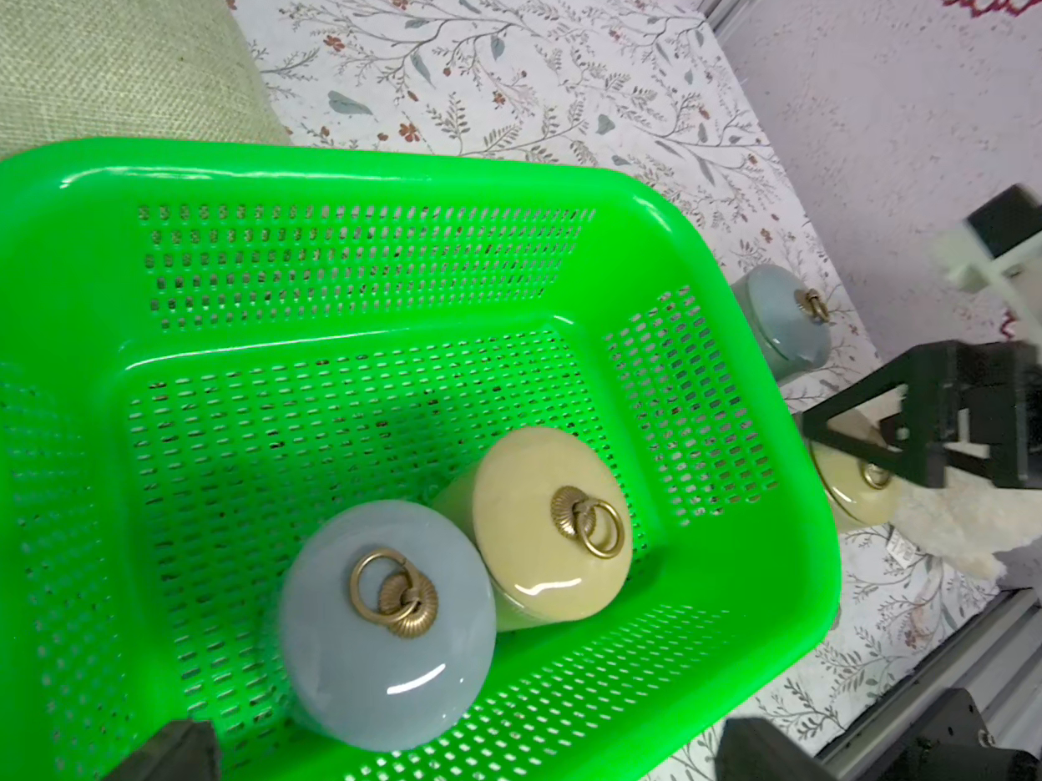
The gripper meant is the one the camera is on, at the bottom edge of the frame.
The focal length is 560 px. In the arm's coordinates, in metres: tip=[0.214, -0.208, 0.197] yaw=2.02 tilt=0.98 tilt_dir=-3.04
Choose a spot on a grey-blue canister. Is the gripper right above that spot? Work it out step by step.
Grey-blue canister: at (389, 630)
Going straight down, the gripper lands at: (347, 730)
Offset right in the picture ≈ 0.010 m
Offset up in the picture ≈ 0.027 m
Picture right, in the arm's axes = (cos(yaw), sin(yaw)) = (cos(2.02), sin(2.02)) = (-0.434, 0.901)
Picture up, in the arm's axes = (-sin(yaw), cos(yaw)) = (-0.901, -0.434)
Move = offset right × picture right + offset up × picture up = 0.010 × (-0.434, 0.901) + 0.027 × (-0.901, -0.434) = (-0.029, -0.003) m
Target = tip + move = (0.214, -0.208) + (-0.029, -0.003) = (0.185, -0.211) m
Distance to move = √((-0.029)² + (-0.003)²) = 0.029 m
Lined up (within 0.02 m)? 0.029 ≥ 0.02, so no
